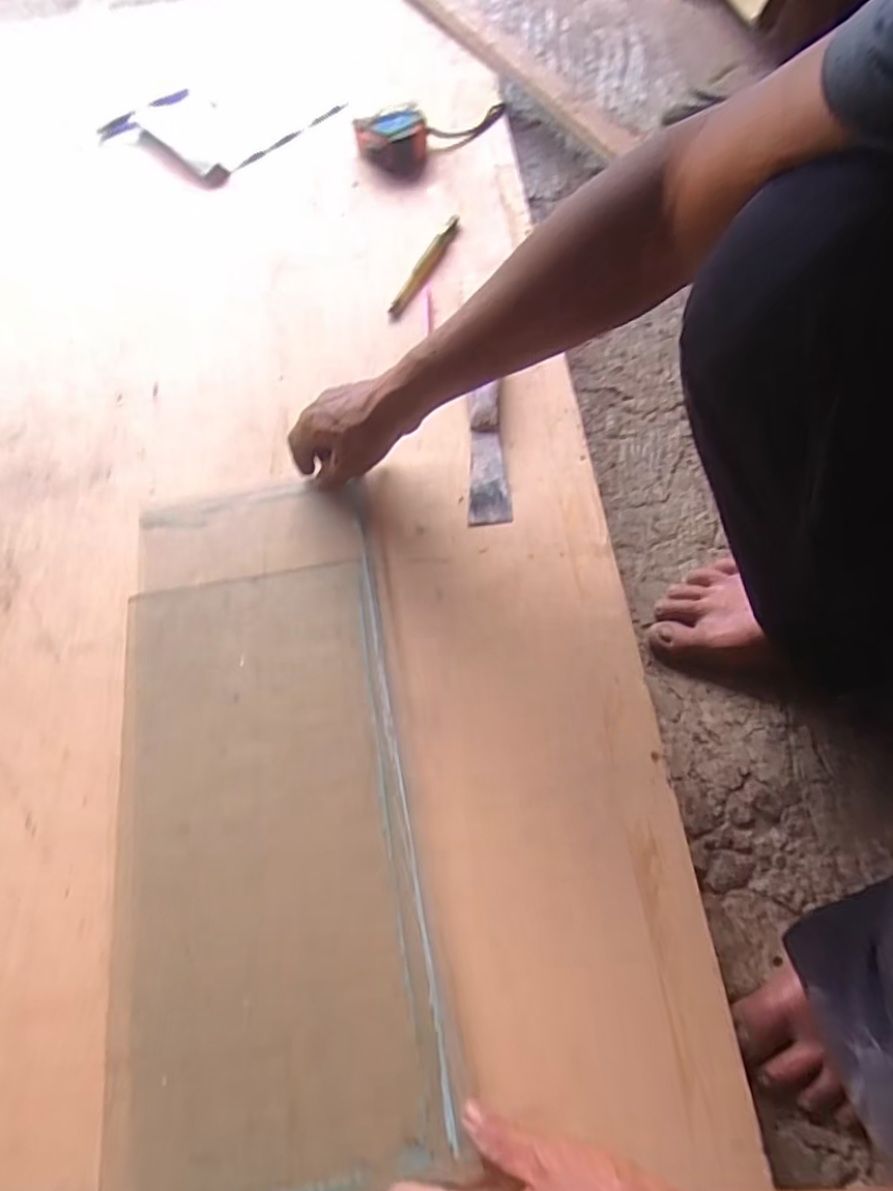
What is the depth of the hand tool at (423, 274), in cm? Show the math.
Edge pixels: (458, 216), (391, 321)
True span parallel to the image plane ≈ 14.1 cm
Apparent span = sqrt((458 - 391)^2 + (321 - 216)^2) = 125 px
Focal length ≈ 640 px
Distance = focal length * true span / apparent span = 640 * 14.1 / 125 = 72.2 cm
